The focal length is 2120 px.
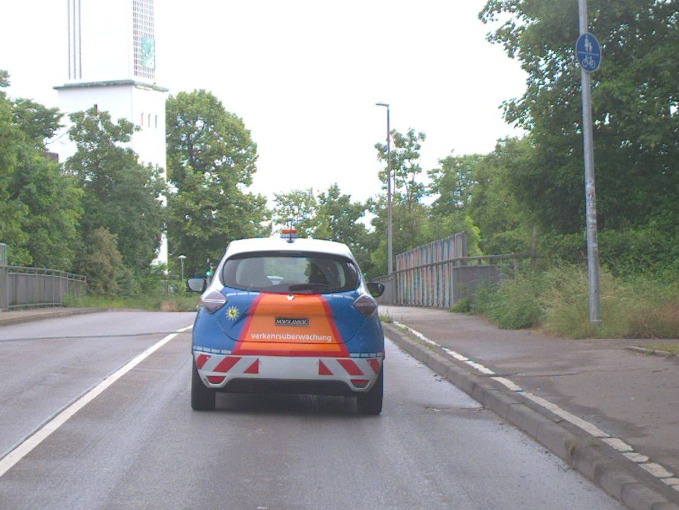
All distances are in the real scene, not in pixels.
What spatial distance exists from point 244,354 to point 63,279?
157 feet

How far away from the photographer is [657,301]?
31.8m

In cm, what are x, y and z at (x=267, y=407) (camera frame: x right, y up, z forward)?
(-65, -137, 1919)

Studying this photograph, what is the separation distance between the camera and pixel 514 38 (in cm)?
4361

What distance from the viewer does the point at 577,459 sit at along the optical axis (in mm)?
14994

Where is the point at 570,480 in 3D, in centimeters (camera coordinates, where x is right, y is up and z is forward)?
(149, -145, 1369)

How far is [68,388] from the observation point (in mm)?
21209

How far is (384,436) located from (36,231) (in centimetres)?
4937

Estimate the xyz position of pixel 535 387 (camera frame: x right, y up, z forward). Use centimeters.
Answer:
(191, -128, 2058)

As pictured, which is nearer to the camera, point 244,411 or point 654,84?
point 244,411

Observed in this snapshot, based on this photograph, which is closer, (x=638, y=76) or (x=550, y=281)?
(x=550, y=281)

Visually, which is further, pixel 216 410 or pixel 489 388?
pixel 489 388

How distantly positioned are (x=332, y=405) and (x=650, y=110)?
22.9m

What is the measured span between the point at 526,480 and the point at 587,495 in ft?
2.24

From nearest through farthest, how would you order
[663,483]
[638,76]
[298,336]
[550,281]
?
[663,483]
[298,336]
[550,281]
[638,76]

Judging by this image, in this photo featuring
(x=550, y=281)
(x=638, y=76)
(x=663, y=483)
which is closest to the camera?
(x=663, y=483)

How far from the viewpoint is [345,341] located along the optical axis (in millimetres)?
17716

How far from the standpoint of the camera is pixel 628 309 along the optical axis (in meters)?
32.5

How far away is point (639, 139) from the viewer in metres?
40.6

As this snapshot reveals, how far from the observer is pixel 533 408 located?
59.5ft

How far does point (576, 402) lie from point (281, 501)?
21.5ft

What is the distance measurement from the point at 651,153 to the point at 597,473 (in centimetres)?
2716

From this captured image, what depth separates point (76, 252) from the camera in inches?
2797
